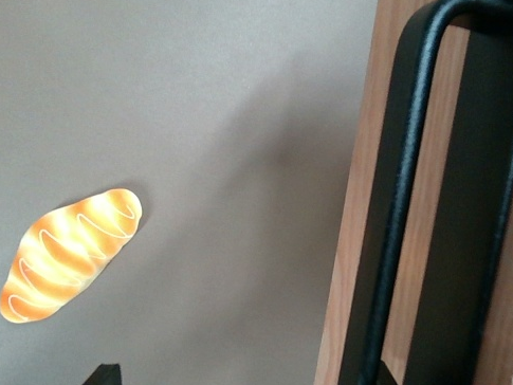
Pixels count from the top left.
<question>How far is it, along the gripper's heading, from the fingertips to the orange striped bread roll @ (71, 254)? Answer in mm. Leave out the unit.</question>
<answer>150</answer>
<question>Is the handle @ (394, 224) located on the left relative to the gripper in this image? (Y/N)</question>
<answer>N</answer>
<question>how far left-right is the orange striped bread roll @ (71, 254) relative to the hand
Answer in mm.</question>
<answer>left by 138</answer>
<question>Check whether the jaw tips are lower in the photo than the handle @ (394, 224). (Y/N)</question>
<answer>Y</answer>
